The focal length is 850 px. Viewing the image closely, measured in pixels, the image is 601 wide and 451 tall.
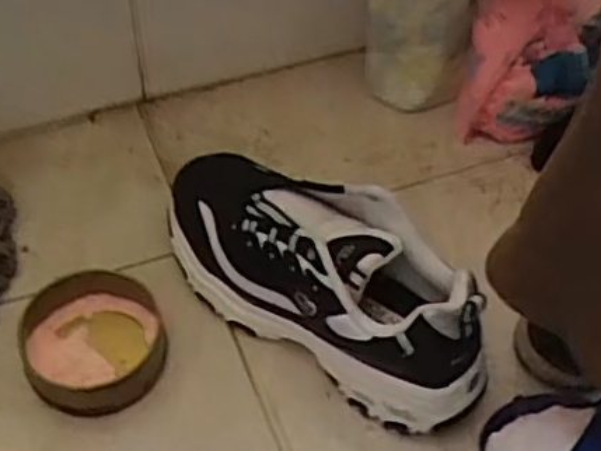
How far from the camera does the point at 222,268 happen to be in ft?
2.027

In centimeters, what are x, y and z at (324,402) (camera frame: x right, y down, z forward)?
(1.7, 12.5, 59.8)

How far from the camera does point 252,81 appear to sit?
29.96 inches

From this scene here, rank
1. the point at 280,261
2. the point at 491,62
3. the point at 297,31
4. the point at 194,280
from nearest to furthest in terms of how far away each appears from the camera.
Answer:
1. the point at 280,261
2. the point at 194,280
3. the point at 491,62
4. the point at 297,31

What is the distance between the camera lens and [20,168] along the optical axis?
716 millimetres

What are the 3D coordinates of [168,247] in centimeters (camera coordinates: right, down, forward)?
(-10.2, 1.7, 66.2)

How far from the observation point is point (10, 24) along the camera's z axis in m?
0.675

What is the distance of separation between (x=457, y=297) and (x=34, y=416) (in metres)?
0.295

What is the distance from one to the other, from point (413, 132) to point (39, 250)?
1.094 ft

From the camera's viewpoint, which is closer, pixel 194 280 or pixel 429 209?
pixel 194 280

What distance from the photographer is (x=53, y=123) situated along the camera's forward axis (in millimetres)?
767

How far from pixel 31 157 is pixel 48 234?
0.085 m

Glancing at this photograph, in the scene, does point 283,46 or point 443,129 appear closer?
point 443,129

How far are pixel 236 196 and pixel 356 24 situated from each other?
0.267 meters

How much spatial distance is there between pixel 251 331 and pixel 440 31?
12.10 inches

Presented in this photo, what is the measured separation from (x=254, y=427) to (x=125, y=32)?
0.348 m

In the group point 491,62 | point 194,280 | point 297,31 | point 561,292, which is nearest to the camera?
point 561,292

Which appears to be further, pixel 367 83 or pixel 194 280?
pixel 367 83

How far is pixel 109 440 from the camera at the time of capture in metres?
0.580

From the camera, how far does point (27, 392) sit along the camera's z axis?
0.584m

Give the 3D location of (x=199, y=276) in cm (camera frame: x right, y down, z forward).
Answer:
(-7.5, 3.8, 63.4)

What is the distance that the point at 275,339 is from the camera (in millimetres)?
613

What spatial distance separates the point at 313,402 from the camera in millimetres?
600
